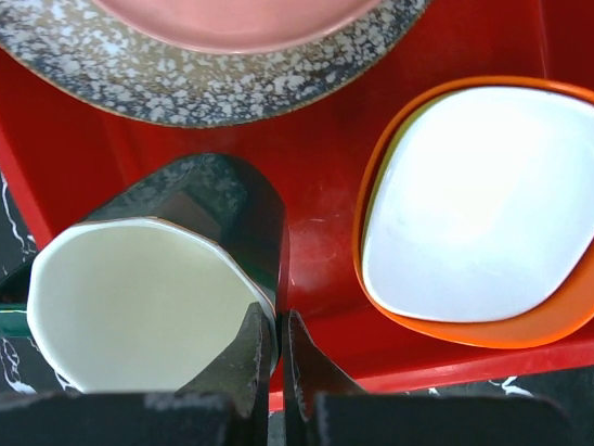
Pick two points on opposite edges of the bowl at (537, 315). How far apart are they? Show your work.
True span ≈ 11.3 cm
Opposite edges: (489, 77), (489, 346)
Apparent span = 346 - 77 = 269 px
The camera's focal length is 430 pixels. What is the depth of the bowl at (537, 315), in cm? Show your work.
Depth = focal length * true span / apparent span = 430 * 11.3 / 269 = 18.1 cm
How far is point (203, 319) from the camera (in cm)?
15.4
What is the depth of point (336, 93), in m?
0.239
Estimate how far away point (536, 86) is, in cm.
15.0
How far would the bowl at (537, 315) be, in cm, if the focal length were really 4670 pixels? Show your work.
Depth = focal length * true span / apparent span = 4670 * 11.3 / 269 = 196.2 cm
